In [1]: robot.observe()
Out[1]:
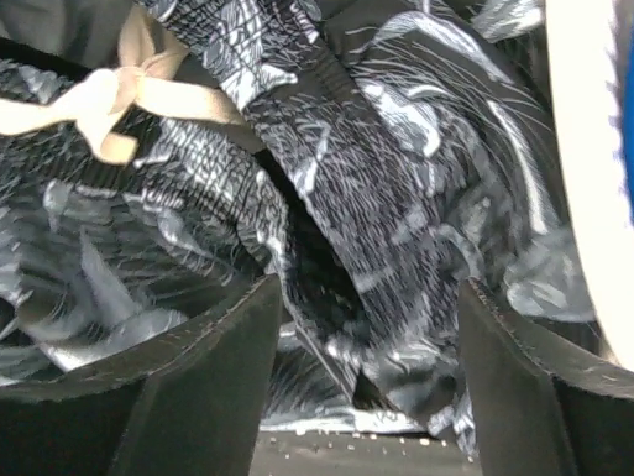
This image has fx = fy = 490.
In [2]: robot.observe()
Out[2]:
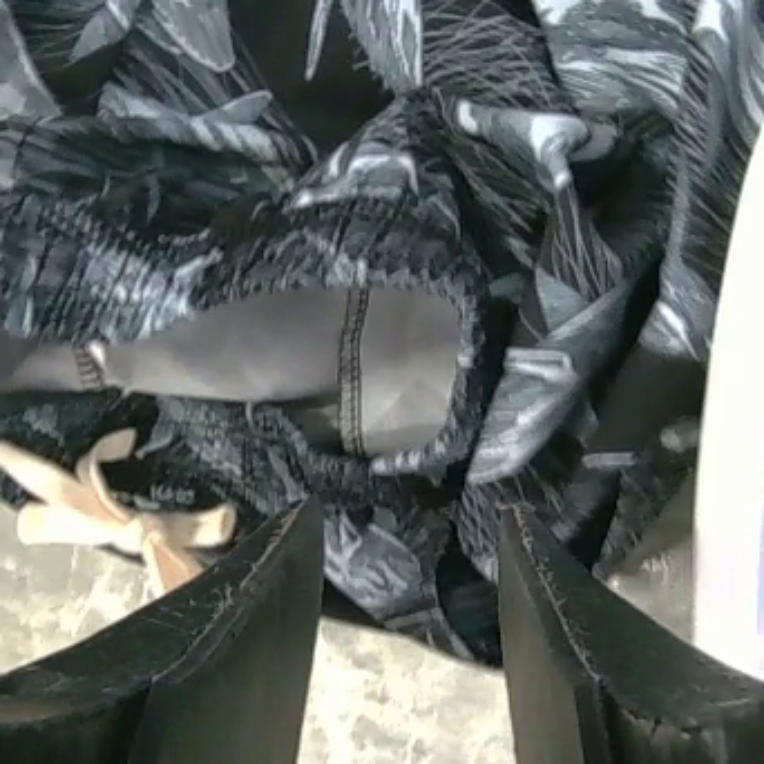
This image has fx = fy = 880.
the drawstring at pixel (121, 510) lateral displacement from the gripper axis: left by 102 millimeters
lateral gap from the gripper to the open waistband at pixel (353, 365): left by 22 millimeters
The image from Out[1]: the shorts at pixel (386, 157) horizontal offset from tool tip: right by 6 millimeters
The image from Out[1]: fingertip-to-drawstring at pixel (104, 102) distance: 126 millimeters
